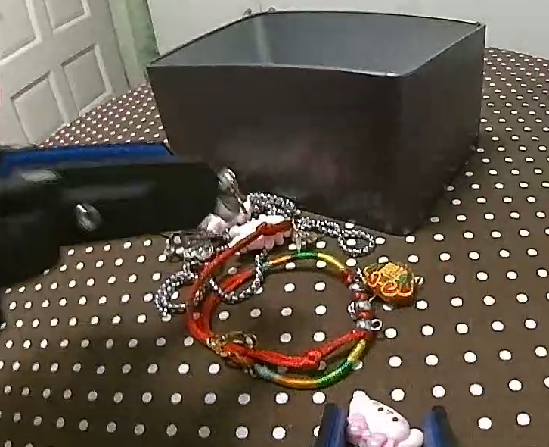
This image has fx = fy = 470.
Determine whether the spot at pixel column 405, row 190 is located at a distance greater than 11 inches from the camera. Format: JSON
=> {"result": false}
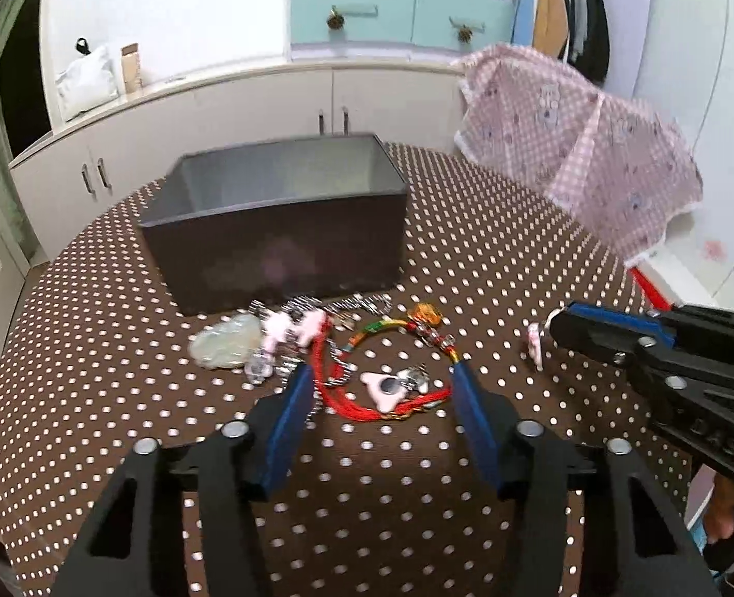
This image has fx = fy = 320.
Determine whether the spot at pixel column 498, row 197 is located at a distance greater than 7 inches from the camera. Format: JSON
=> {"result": true}
